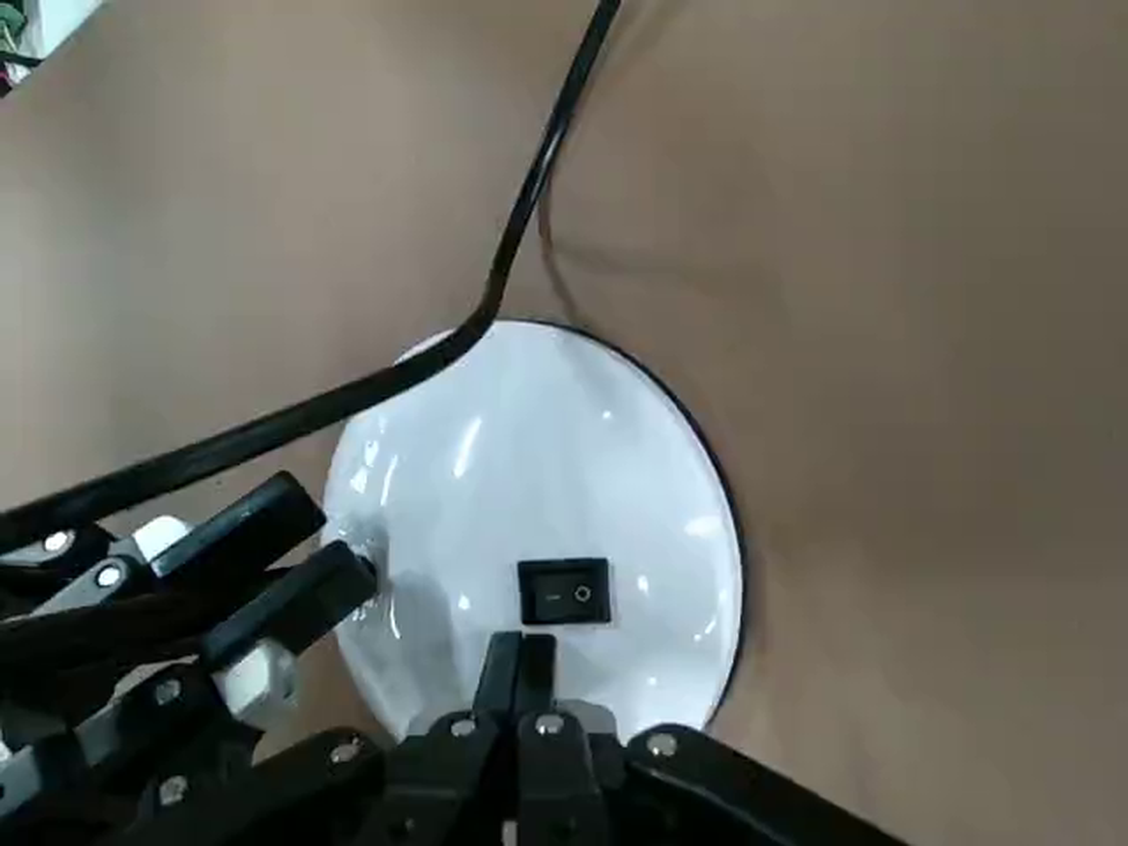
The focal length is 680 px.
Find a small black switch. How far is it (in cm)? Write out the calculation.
Pixel: (561, 589)
Edge pixels: (564, 559), (564, 623)
Apparent span = 623 - 559 = 64 px
Actual span ≈ 1.7 cm
Depth = focal length × actual span / apparent span = 680 × 1.7 / 64 = 18.1 cm
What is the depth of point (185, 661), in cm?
14.9
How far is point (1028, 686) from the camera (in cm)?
13.5
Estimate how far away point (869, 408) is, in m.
0.15
